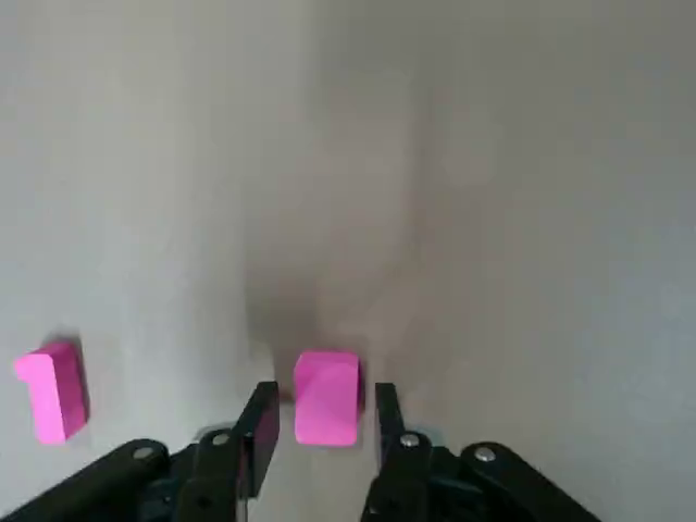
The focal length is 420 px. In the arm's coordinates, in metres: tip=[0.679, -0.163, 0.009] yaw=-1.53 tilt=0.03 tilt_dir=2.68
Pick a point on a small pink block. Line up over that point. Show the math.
Small pink block: at (327, 375)
Spot straight below the gripper: (327, 403)
Error right in the picture ≈ 0.000 m
Error up in the picture ≈ 0.012 m
Picture right, in the arm's axes = (cos(yaw), sin(yaw)) = (cos(-1.53), sin(-1.53)) = (0.041, -0.999)
Picture up, in the arm's axes = (-sin(yaw), cos(yaw)) = (0.999, 0.041)
Move = error right × picture right + error up × picture up = 0.000 × (0.041, -0.999) + 0.012 × (0.999, 0.041) = (0.012, 0.000) m
New position = tip + move = (0.679, -0.163) + (0.012, 0.000) = (0.691, -0.163) m
Length of the move = √(0.012² + 0.000²) = 0.012 m
Lined up already (within 0.02 m)? 0.012 < 0.02, so yes
